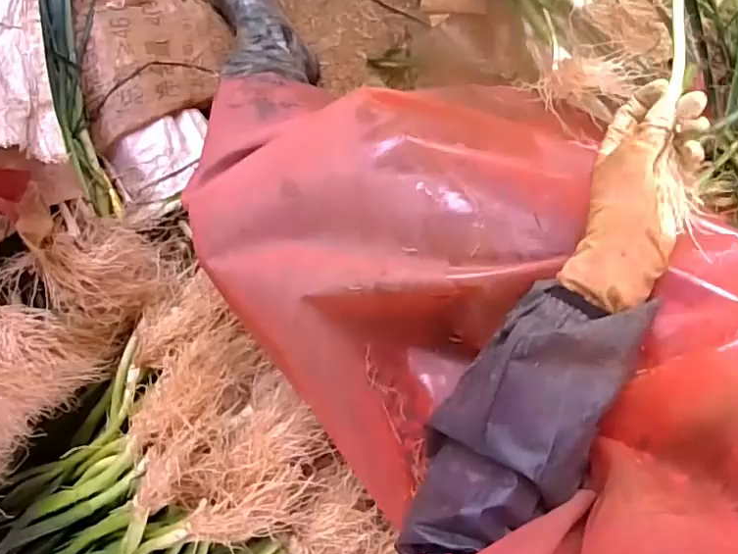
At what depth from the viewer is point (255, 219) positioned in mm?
436

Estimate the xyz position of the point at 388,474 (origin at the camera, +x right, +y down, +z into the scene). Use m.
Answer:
(0.009, 0.152, 0.452)

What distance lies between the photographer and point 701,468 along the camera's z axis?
11.56 inches

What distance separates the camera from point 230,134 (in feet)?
1.739

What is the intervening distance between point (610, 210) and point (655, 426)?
0.140 meters

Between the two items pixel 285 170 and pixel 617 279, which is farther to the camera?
pixel 285 170

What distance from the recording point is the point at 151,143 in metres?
0.683

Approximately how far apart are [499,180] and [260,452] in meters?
0.297

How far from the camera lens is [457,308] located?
40.0 centimetres

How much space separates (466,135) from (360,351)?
17.3 cm

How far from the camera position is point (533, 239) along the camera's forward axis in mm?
403

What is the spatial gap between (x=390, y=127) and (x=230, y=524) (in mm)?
340

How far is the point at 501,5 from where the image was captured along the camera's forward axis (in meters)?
0.626

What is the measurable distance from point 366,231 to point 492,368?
0.435 ft

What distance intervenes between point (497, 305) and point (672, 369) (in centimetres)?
12.4

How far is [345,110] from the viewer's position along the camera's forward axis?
1.494 feet

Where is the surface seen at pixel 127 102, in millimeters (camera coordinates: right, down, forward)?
(-308, -201, 675)

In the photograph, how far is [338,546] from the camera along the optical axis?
51.5 cm

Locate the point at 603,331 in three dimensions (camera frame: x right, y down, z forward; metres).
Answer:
(0.135, 0.032, 0.329)
